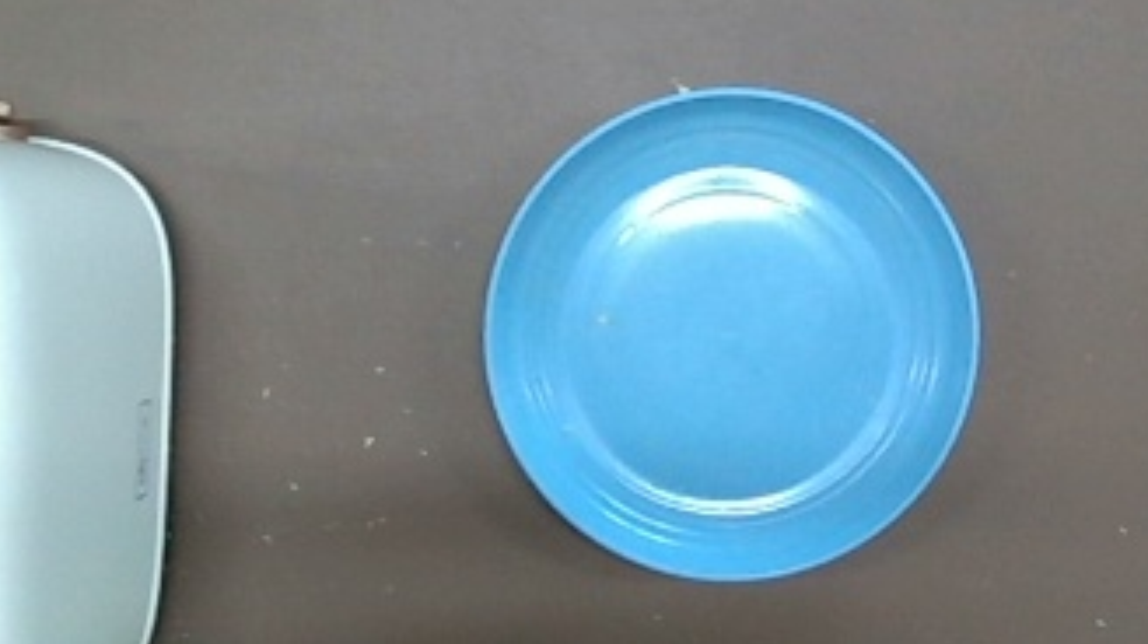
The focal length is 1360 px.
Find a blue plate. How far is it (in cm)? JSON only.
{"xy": [733, 302], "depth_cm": 56.3}
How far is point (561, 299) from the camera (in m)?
0.556
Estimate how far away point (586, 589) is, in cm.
57.2
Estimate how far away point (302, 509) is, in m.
0.565
